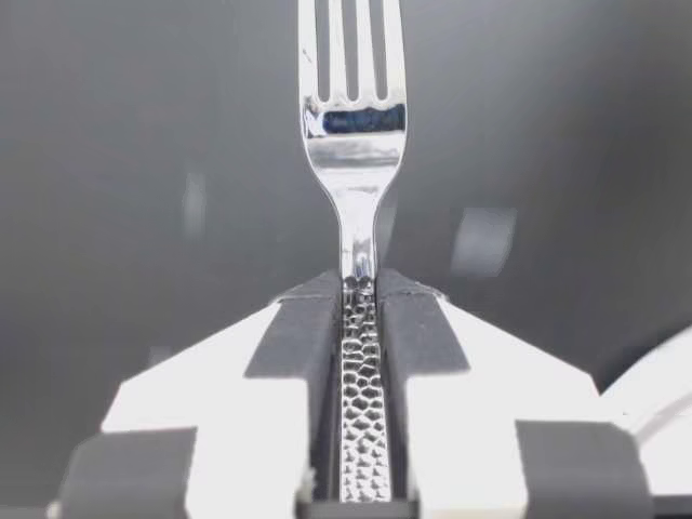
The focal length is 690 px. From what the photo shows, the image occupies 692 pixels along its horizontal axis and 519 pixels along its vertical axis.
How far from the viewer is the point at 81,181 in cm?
32.3

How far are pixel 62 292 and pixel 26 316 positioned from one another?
19mm

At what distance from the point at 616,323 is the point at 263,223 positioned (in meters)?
0.160

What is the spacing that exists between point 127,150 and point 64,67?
55 mm

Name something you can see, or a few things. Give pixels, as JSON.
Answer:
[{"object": "tines", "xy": [366, 56]}]

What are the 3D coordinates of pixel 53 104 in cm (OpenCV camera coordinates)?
(-15.1, -7.3, 33.1)

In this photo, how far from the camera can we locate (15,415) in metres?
0.306

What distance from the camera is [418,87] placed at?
320mm

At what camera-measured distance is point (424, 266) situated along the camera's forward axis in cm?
30.5

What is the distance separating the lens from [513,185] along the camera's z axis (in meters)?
0.309

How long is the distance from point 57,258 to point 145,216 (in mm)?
45

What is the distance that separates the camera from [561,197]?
0.306m

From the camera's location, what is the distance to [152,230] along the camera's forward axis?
31.5 centimetres

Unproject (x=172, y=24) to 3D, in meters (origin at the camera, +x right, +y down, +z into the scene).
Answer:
(-0.094, -0.112, 0.332)

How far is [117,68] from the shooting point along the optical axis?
331 mm
